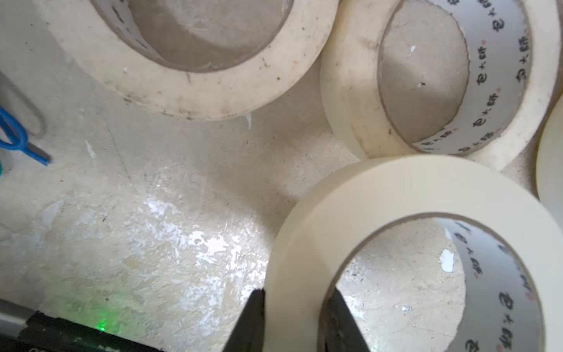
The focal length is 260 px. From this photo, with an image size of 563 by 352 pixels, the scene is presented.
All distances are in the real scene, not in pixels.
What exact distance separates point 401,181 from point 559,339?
0.078 meters

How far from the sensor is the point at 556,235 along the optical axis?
8.7 centimetres

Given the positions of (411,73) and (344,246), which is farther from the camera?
(411,73)

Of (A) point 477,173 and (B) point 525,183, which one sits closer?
(A) point 477,173

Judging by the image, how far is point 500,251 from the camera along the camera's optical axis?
0.092m

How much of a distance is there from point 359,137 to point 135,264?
14.1cm

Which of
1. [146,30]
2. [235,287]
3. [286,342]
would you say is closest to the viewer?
[286,342]

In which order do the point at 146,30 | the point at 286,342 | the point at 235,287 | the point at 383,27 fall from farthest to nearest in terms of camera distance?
the point at 235,287
the point at 146,30
the point at 383,27
the point at 286,342

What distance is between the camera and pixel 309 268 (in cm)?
8.4

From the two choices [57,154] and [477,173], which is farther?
[57,154]

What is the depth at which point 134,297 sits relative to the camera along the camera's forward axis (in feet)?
0.537

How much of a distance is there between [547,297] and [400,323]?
0.118 meters

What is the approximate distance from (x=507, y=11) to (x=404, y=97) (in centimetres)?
5.9

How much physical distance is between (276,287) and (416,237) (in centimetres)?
13.0

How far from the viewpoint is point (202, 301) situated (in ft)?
0.555

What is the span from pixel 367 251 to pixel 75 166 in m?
0.174

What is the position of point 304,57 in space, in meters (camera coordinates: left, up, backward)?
(-0.010, 0.047, -0.106)

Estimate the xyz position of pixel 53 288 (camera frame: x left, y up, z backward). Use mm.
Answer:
(126, -58, -158)

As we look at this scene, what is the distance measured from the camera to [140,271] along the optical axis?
160mm

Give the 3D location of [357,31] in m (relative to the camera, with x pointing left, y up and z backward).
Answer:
(-0.032, 0.058, -0.105)

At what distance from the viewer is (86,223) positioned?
0.150 metres

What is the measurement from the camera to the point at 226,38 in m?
0.133

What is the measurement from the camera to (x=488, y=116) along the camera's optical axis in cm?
13.2
